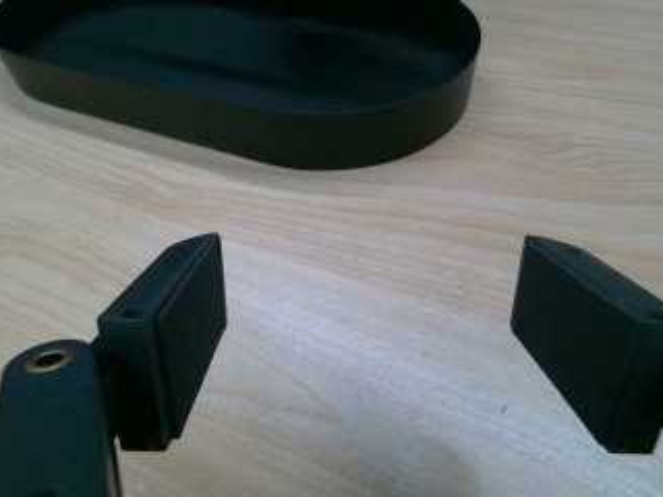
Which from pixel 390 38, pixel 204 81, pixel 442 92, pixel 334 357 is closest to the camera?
pixel 334 357

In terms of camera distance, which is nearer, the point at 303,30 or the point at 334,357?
the point at 334,357

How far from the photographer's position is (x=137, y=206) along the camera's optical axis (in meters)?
0.196

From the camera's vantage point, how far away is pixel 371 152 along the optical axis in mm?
201

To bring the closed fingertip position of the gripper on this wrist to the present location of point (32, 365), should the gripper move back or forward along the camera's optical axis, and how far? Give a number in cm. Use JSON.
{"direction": "back", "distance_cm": 4.9}

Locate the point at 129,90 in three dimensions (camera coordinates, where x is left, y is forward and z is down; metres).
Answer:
(0.097, 0.215, -0.076)

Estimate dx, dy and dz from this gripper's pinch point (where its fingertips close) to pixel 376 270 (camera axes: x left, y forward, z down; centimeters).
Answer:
(-0.7, 5.5, 0.2)

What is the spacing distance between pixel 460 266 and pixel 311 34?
202mm

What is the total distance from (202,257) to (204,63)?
0.222 meters

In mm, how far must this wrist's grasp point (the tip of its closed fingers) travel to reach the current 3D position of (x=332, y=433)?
51

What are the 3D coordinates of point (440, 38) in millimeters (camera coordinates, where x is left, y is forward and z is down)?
(-65, 269, -126)

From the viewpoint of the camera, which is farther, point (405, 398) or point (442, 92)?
point (442, 92)

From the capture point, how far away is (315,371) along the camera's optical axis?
0.142 metres

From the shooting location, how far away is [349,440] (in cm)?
12.8

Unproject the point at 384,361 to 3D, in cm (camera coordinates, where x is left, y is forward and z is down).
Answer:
(-1.7, 14.4, 3.6)

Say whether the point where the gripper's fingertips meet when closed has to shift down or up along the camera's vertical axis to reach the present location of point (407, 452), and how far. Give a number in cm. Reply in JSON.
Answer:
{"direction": "down", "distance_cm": 5.0}

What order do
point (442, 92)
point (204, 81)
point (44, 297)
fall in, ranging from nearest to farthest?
point (44, 297), point (442, 92), point (204, 81)

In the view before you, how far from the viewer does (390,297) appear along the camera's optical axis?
0.159 meters

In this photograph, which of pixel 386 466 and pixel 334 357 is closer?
pixel 386 466

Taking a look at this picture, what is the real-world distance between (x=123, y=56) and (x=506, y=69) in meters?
0.236

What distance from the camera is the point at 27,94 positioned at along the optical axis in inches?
10.16

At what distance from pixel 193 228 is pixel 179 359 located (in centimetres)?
11.8

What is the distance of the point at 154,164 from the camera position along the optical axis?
0.707 ft

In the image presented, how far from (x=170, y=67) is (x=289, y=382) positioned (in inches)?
8.59

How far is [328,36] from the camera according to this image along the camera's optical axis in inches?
11.37

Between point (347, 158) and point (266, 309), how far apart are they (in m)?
0.081

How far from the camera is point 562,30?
287mm
